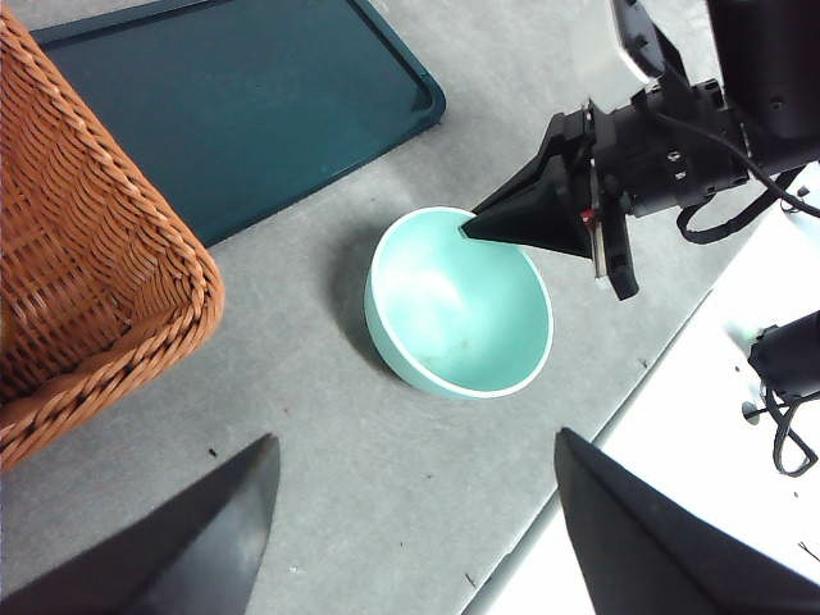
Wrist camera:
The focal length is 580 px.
(1) In 3D, how far are the fingertips from the bowl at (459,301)? Roughly is fine.
Solution: About 27cm.
(2) Vertical offset of the tray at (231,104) w.r.t. gripper axis, end-effector frame. Roughly is fine.
Solution: Up: 6cm.
(3) how far in front of the tool tip is the tray, along the approach
Roughly is fine.
Solution: About 30cm.
(4) Looking at the image, is the tray situated on the gripper's left or right?
Solution: Left.
(5) Relative to the gripper, how far over to the left or right is the basket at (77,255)? Roughly is fine.
Solution: Left: 18cm.
